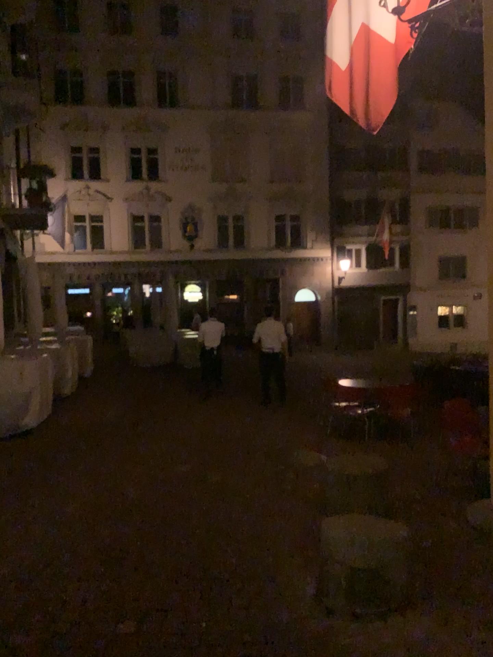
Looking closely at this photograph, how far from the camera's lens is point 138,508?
14.1ft

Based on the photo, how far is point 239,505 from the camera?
440cm

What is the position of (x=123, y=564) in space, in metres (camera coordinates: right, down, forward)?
(-0.76, 1.52, 3.43)

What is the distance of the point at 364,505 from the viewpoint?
405cm

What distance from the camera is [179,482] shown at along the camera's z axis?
4.83m

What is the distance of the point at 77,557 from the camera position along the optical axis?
11.5 feet

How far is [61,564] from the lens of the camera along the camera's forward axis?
11.2 ft

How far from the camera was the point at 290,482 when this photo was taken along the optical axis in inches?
190

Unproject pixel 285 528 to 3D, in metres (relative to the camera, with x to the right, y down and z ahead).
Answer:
(0.29, 1.52, 4.01)

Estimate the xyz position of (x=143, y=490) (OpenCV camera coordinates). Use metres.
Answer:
(-0.86, 1.43, 4.64)

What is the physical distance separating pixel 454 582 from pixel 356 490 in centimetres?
113

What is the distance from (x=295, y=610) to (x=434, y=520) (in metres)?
1.58

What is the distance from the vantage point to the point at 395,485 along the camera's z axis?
4539mm

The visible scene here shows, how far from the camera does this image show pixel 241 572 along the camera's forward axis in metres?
3.37
